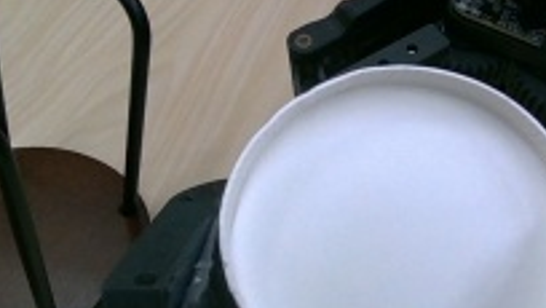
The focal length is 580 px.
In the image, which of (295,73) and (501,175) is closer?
(501,175)

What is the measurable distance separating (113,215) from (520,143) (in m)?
0.23

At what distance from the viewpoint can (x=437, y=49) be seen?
0.544 feet

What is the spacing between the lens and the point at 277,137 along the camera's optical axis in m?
0.09

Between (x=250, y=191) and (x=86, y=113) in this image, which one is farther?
(x=86, y=113)

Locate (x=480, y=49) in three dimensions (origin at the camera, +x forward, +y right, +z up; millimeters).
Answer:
(170, 62, 31)

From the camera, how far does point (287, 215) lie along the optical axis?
8.3cm

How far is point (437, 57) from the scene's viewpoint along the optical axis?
0.17m

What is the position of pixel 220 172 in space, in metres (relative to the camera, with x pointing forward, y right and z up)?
(0.332, -0.028, -0.011)

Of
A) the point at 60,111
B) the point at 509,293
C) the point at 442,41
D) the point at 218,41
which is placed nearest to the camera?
the point at 509,293

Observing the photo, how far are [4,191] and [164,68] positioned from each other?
0.21m

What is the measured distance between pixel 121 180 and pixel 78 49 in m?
0.12

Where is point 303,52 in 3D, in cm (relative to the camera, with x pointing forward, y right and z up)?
(16.9, 0.9, 2.9)

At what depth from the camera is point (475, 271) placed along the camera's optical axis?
77 mm

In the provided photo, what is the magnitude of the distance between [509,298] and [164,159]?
27.2cm

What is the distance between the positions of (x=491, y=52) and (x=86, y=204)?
20.2 centimetres

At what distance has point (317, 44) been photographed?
17.0cm

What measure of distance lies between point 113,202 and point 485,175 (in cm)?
23.5

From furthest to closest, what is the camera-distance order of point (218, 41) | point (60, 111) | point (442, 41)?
point (218, 41), point (60, 111), point (442, 41)

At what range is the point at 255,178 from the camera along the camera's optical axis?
0.09 metres

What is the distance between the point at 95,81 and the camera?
1.198 ft

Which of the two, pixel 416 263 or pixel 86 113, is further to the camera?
pixel 86 113

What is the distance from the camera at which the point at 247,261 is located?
8.1 cm
